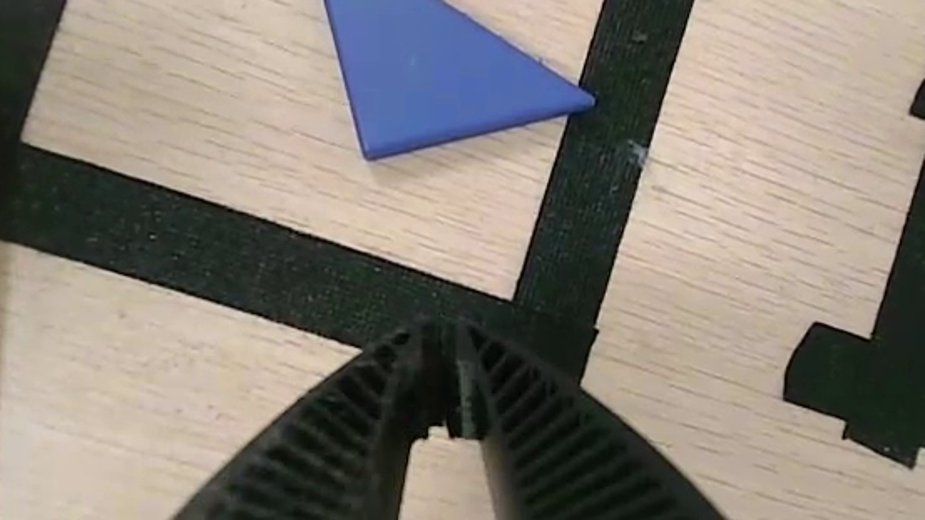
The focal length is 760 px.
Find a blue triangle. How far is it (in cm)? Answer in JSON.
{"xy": [420, 61], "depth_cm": 14.7}
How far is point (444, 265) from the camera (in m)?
0.16
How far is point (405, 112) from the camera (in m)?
0.15
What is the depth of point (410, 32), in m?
0.15
